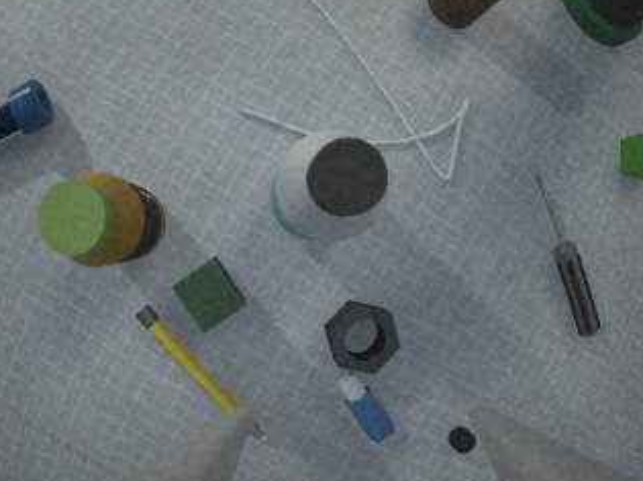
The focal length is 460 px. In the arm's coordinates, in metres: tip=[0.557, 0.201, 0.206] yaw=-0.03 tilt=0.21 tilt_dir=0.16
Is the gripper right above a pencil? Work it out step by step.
Pencil: pixel (192, 365)
Where the gripper would land: (304, 326)
Error right in the image: about -0.068 m
Error up in the image: about -0.019 m
Image right, in the arm's axes = (cos(yaw), sin(yaw)) = (cos(-0.03), sin(-0.03)) = (1.000, -0.030)
Image up, in the arm's axes = (-sin(yaw), cos(yaw)) = (0.030, 1.000)
Move = error right * image right + error up * image up = -0.068 * (1.000, -0.030) + (-0.019) * (0.030, 1.000) = (-0.069, -0.017) m
Target = tip + move = (0.557, 0.201) + (-0.069, -0.017) = (0.488, 0.184) m
Distance to move = sqrt((-0.069)^2 + (-0.017)^2) = 0.071 m
Lined up (within 0.02 m)? 0.071 >= 0.02, so no
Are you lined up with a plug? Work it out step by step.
Plug: pixel (366, 408)
Where the gripper would land: (304, 326)
Error right in the image: about 0.035 m
Error up in the image: about -0.052 m
Image right, in the arm's axes = (cos(yaw), sin(yaw)) = (cos(-0.03), sin(-0.03)) = (1.000, -0.030)
Image up, in the arm's axes = (-sin(yaw), cos(yaw)) = (0.030, 1.000)
Move = error right * image right + error up * image up = 0.035 * (1.000, -0.030) + (-0.052) * (0.030, 1.000) = (0.033, -0.053) m
Target = tip + move = (0.557, 0.201) + (0.033, -0.053) = (0.590, 0.148) m
Distance to move = sqrt(0.033^2 + (-0.053)^2) = 0.062 m
Lined up (within 0.02 m)? 0.062 >= 0.02, so no
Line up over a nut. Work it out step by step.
Nut: pixel (374, 351)
Where the gripper would land: (304, 326)
Error right in the image: about 0.040 m
Error up in the image: about -0.016 m
Image right, in the arm's axes = (cos(yaw), sin(yaw)) = (cos(-0.03), sin(-0.03)) = (1.000, -0.030)
Image up, in the arm's axes = (-sin(yaw), cos(yaw)) = (0.030, 1.000)
Move = error right * image right + error up * image up = 0.040 * (1.000, -0.030) + (-0.016) * (0.030, 1.000) = (0.040, -0.017) m
Target = tip + move = (0.557, 0.201) + (0.040, -0.017) = (0.597, 0.184) m
Distance to move = sqrt(0.040^2 + (-0.017)^2) = 0.043 m
Lined up to begin with (within 0.02 m)? 0.043 >= 0.02, so no
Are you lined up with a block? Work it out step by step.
Block: pixel (209, 294)
Where the gripper would land: (304, 326)
Error right in the image: about -0.055 m
Error up in the image: about 0.024 m
Image right, in the arm's axes = (cos(yaw), sin(yaw)) = (cos(-0.03), sin(-0.03)) = (1.000, -0.030)
Image up, in the arm's axes = (-sin(yaw), cos(yaw)) = (0.030, 1.000)
Move = error right * image right + error up * image up = -0.055 * (1.000, -0.030) + 0.024 * (0.030, 1.000) = (-0.054, 0.026) m
Target = tip + move = (0.557, 0.201) + (-0.054, 0.026) = (0.503, 0.227) m
Distance to move = sqrt((-0.054)^2 + 0.026^2) = 0.060 m
Lined up (within 0.02 m)? 0.060 >= 0.02, so no
